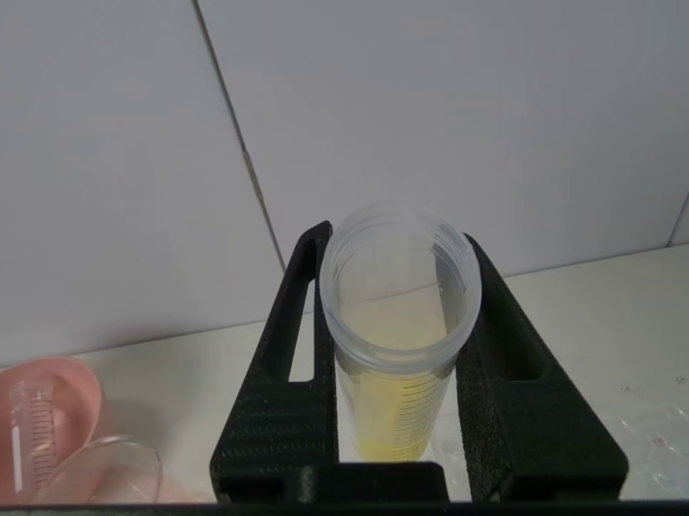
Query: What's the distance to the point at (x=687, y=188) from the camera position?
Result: 43.2 centimeters
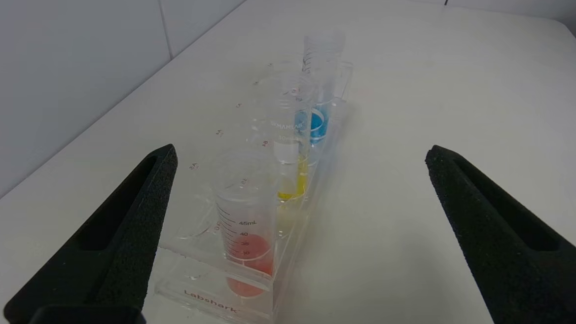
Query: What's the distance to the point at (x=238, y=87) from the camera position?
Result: 41.4 centimeters
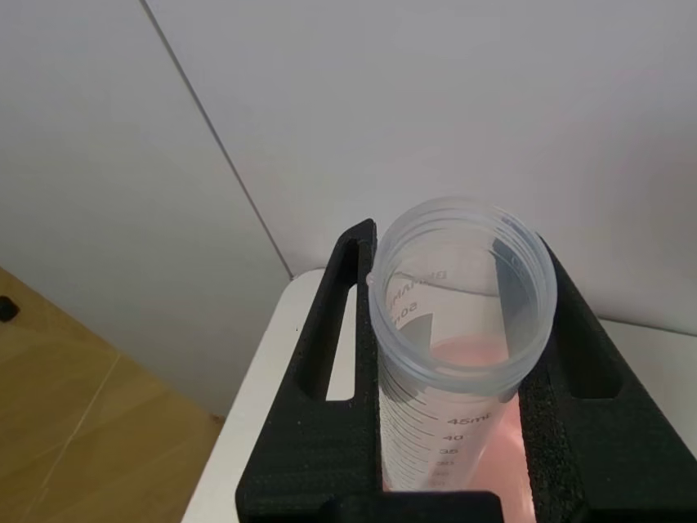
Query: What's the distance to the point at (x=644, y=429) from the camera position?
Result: 6.9 centimeters
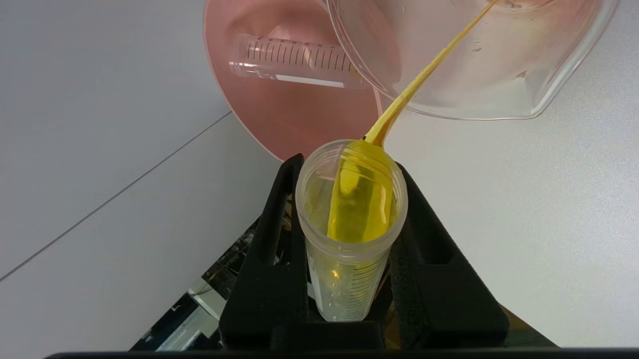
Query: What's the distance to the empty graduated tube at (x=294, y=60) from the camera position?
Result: 22.7 centimeters
